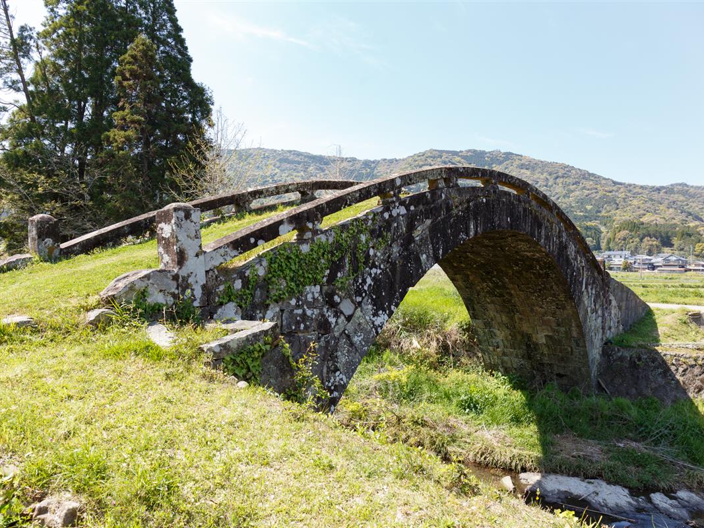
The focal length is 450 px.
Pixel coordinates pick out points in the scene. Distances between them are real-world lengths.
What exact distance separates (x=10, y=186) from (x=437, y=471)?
23697 millimetres

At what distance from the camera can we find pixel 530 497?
9.06 m

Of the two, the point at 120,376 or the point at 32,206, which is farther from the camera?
the point at 32,206

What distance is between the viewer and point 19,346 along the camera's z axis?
4.19 m

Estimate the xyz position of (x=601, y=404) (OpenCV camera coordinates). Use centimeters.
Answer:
(681, 383, 1213)

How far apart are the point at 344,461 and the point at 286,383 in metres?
1.97

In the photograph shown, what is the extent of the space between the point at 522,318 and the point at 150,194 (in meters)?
17.1

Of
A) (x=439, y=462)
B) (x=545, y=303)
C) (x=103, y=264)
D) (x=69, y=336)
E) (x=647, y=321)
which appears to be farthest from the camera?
(x=647, y=321)

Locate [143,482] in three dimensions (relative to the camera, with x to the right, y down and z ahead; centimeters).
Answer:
(-109, 114, 241)

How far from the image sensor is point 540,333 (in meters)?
13.9

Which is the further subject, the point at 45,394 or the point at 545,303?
the point at 545,303

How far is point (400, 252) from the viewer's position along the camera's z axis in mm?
6731

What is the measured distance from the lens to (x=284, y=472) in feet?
8.92

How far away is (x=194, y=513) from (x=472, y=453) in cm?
935

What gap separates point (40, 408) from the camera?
3060 mm

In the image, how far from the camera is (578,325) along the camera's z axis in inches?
512

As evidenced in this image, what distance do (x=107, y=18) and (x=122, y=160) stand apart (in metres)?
7.58

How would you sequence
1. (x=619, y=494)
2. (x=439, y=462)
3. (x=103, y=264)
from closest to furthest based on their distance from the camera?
(x=439, y=462)
(x=103, y=264)
(x=619, y=494)

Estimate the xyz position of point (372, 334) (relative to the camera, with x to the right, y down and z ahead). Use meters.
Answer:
(0.28, 0.96, 6.11)

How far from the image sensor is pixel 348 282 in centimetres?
590

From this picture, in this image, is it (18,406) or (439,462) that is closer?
(18,406)

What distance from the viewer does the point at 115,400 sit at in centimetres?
329

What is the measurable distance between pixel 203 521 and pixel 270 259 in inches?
123
